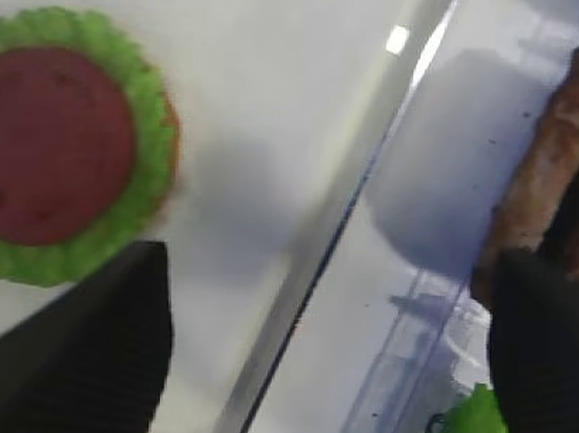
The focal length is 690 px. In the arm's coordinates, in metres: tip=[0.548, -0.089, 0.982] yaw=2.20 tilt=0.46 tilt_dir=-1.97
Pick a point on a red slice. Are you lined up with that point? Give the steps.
Red slice: at (36, 125)
Where the gripper would land: (436, 202)
Error right in the image ≈ -0.157 m
Error up in the image ≈ 0.031 m
Image right, in the arm's axes = (cos(yaw), sin(yaw)) = (cos(2.20), sin(2.20)) = (-0.589, 0.808)
Image up, in the arm's axes = (-sin(yaw), cos(yaw)) = (-0.808, -0.589)
Move = error right × image right + error up × image up = -0.157 × (-0.589, 0.808) + 0.031 × (-0.808, -0.589) = (0.067, -0.145) m
New position = tip + move = (0.548, -0.089) + (0.067, -0.145) = (0.615, -0.234) m
Distance to move = √(0.067² + (-0.145)²) = 0.160 m
Lined up (within 0.02 m)? 0.160 ≥ 0.02, so no
